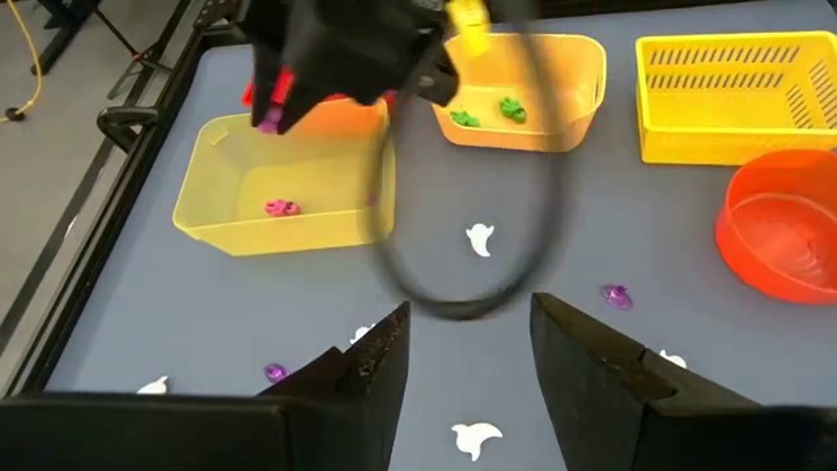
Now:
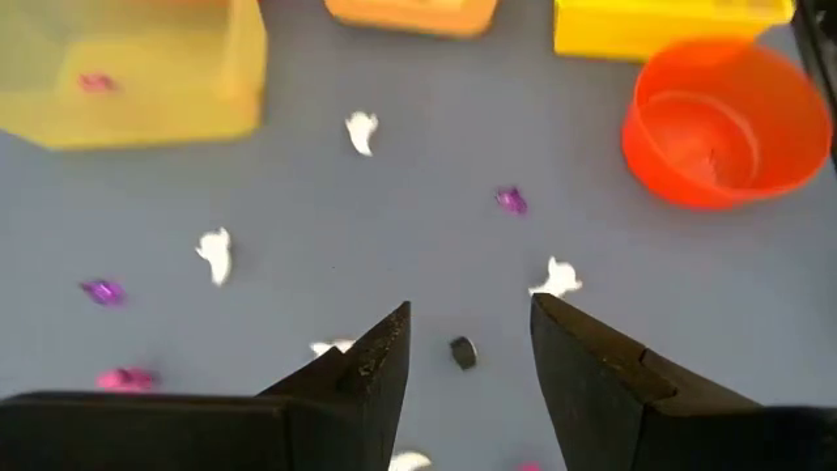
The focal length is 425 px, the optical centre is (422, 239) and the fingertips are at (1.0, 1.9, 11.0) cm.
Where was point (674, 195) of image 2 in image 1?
[776, 293]
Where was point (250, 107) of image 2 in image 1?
[388, 220]
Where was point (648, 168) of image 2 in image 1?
[744, 266]
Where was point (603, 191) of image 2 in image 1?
[704, 287]
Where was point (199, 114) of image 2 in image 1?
[353, 229]
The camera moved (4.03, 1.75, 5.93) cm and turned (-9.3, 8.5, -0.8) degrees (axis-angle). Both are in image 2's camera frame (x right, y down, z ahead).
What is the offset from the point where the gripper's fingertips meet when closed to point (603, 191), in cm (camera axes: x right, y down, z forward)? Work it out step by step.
Match in image 1: (704, 287)
Lens distortion: small
With the camera's turn undone = (704, 287) rotated by (9.3, -8.5, 0.8) degrees = (619, 220)
Parallax in y = 220 - 191 = 29 px
Pixels from centre = 220 - 239 = -19 px
Depth = (focal length * move down - pixels from centre * move ahead) / parallax = (425 * 1.75 - (-19) * 5.93) / 29 = (743.75 - (-112.67)) / 29 = 856.42 / 29 = 29.5 cm
Right of the camera = (x - centre x) * depth / focal length = (603 - 422) * 29.5 / 425 = 12.6 cm
Down from the camera = (y - centre y) * depth / focal length = (191 - 239) * 29.5 / 425 = -3.3 cm
From the fingertips = (right, down, depth) - fingertips = (12.6, -3.3, 29.5) - (1.0, 1.9, 11.0) = (11.6, -5.2, 18.5) cm
If I closed now, would that point be between the fingertips? no
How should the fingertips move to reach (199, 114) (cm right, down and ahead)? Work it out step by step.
Match in image 1: (353, 229)
Lens distortion: small
With the camera's turn undone = (353, 229) rotated by (9.3, -8.5, 0.8) degrees = (285, 156)
Parallax in x = 285 - 199 = 86 px
Pixels from centre = 285 - 422 = -137 px
Depth = (focal length * move right - pixels from centre * move ahead) / parallax = (425 * 4.03 - (-137) * 5.93) / 86 = (1712.75 - (-812.41)) / 86 = 2525.16 / 86 = 29.4 cm
Right of the camera ≈ -15.6 cm
Down from the camera ≈ -8.7 cm
From the fingertips = (right, down, depth) - fingertips = (-15.6, -8.7, 29.4) - (1.0, 1.9, 11.0) = (-16.6, -10.6, 18.4) cm
If I closed now, would that point be between the fingertips? no
